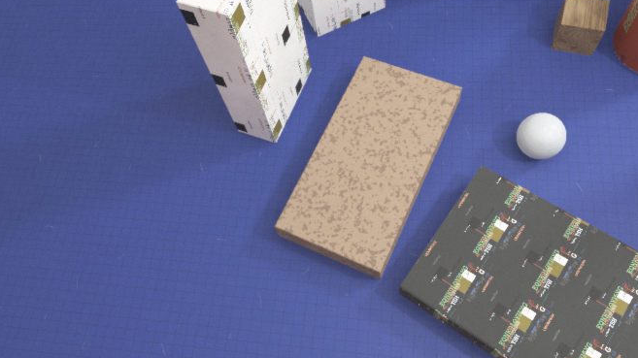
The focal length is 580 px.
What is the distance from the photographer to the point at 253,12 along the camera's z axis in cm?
41.7

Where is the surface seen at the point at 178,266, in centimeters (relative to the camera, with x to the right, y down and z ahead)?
(-12.6, 7.8, 51.1)

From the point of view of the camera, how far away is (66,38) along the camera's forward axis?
63.4cm

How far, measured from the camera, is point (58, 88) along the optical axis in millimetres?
606

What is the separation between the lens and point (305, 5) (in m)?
0.586

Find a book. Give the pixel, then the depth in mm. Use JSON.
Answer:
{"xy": [554, 298], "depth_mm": 443}

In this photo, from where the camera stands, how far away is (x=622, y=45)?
20.93 inches

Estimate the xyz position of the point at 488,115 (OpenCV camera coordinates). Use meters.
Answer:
(0.157, -0.058, 0.539)

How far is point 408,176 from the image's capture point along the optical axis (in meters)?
0.496

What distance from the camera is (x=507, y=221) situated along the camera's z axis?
471 mm

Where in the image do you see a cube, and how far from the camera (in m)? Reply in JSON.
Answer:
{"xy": [580, 24], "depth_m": 0.525}

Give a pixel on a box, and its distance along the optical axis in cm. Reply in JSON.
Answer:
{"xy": [369, 166], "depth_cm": 50.3}

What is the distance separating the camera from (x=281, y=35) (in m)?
0.478
